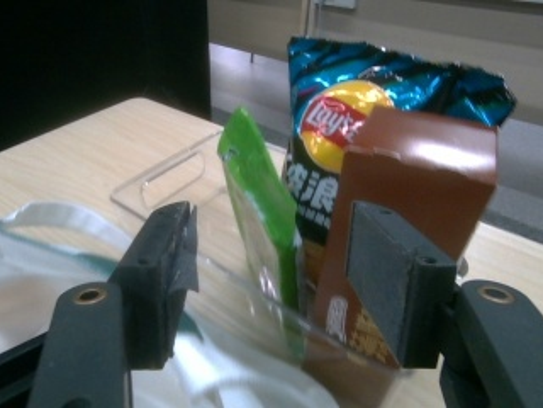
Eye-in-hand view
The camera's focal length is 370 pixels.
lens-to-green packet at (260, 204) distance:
203 mm.
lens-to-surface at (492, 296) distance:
66 mm.
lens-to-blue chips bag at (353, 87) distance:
228 mm.
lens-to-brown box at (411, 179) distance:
142 mm.
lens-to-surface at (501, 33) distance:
1174 mm.
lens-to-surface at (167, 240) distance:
75 mm.
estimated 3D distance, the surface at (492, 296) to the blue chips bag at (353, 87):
184 mm.
